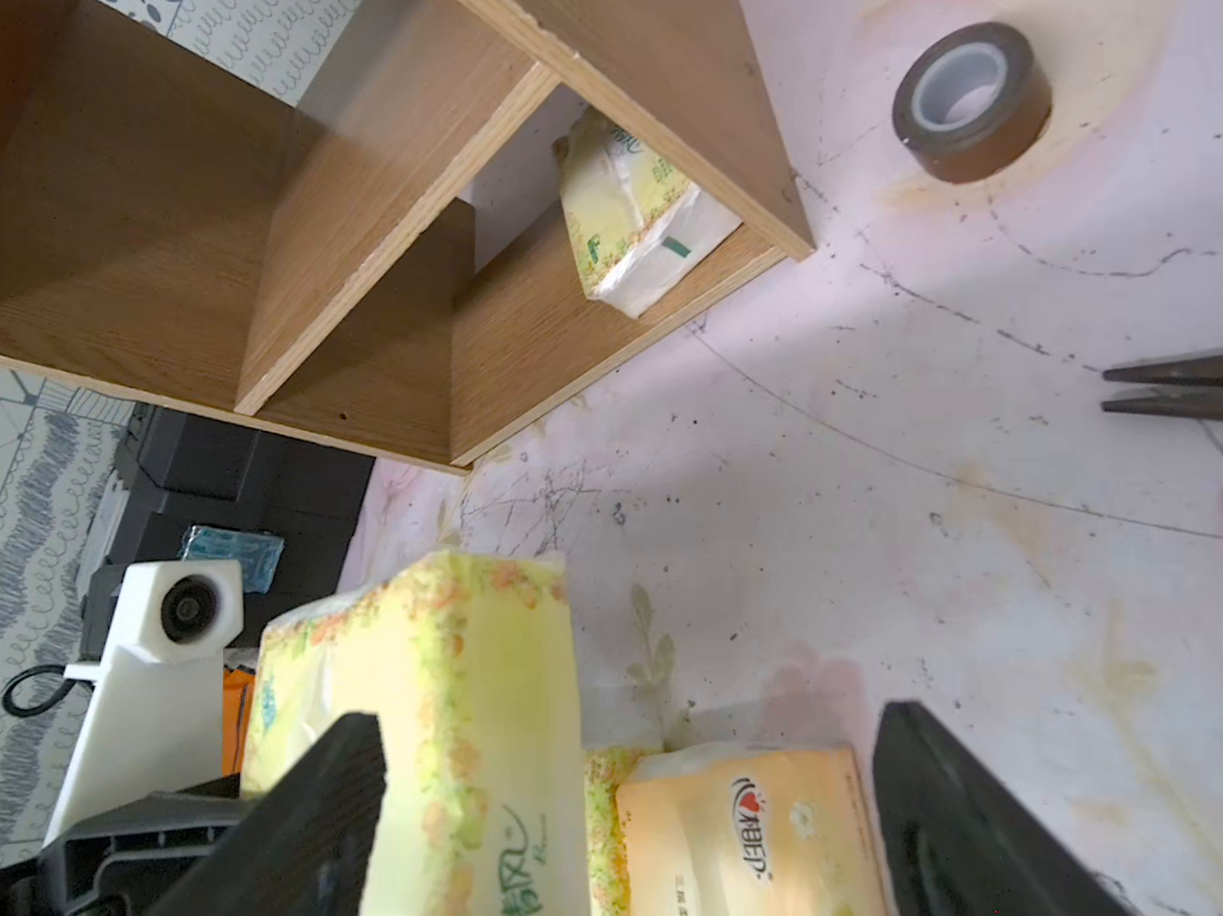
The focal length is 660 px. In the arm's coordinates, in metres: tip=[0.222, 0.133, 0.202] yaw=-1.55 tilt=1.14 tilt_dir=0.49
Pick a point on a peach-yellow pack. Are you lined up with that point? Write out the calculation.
Peach-yellow pack: at (752, 867)
Going straight down, the gripper lands at: (1036, 742)
Offset right in the picture ≈ -0.083 m
Offset up in the picture ≈ -0.036 m
Picture right, in the arm's axes = (cos(yaw), sin(yaw)) = (cos(-1.55), sin(-1.55)) = (0.021, -1.000)
Picture up, in the arm's axes = (-sin(yaw), cos(yaw)) = (1.000, 0.021)
Move = offset right × picture right + offset up × picture up = -0.083 × (0.021, -1.000) + (-0.036) × (1.000, 0.021) = (-0.038, 0.082) m
Target = tip + move = (0.222, 0.133) + (-0.038, 0.082) = (0.184, 0.215) m
Distance to move = √((-0.038)² + 0.082²) = 0.090 m
Lined up (within 0.02 m)? 0.090 ≥ 0.02, so no
